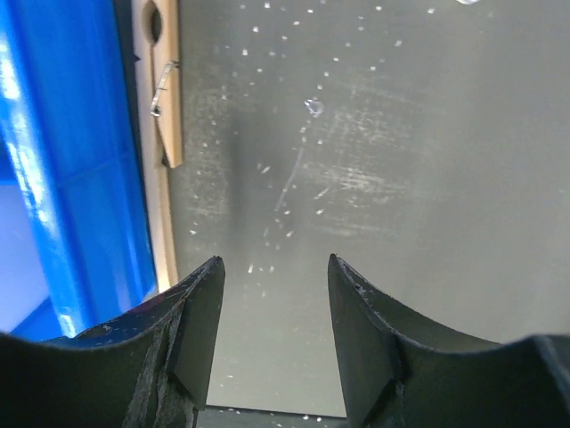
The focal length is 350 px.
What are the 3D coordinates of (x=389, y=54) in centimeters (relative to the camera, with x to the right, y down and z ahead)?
(5.4, -8.3, 17.8)

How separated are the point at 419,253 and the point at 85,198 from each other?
18.4 cm

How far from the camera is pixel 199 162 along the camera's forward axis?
19.3 cm

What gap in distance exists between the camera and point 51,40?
0.122m

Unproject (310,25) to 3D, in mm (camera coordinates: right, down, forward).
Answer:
(13, -95, 172)

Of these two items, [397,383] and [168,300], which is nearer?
[397,383]

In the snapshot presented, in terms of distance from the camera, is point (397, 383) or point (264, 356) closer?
point (397, 383)

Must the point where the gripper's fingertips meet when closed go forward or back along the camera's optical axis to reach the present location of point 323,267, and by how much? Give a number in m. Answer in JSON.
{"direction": "forward", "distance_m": 0.068}

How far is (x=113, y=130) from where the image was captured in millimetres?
162

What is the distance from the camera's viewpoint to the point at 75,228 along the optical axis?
0.136 m

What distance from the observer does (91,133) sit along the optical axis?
0.477ft

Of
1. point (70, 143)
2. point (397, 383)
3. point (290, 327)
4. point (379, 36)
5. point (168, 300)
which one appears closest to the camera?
point (397, 383)

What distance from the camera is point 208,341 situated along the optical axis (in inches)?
4.55

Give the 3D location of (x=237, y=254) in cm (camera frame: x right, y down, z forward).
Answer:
(-2.9, 2.3, 21.2)

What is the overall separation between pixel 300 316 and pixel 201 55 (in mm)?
164

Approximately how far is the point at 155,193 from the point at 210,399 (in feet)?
0.522

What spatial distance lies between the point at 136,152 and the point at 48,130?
0.208 feet

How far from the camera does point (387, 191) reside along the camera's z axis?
20.2 cm

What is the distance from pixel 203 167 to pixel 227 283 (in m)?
0.074

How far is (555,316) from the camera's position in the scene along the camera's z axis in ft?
0.772

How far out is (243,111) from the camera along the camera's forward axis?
0.185 metres

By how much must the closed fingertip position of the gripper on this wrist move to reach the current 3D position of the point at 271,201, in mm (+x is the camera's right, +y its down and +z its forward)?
(-4, -29, 53)

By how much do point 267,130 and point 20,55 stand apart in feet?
0.358

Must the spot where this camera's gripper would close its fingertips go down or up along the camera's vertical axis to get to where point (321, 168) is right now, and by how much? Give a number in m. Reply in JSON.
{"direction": "up", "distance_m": 0.048}

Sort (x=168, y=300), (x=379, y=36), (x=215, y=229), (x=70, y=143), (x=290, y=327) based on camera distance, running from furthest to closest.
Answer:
1. (x=290, y=327)
2. (x=215, y=229)
3. (x=379, y=36)
4. (x=70, y=143)
5. (x=168, y=300)

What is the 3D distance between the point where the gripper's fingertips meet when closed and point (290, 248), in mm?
64

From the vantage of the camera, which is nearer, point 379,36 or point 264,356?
point 379,36
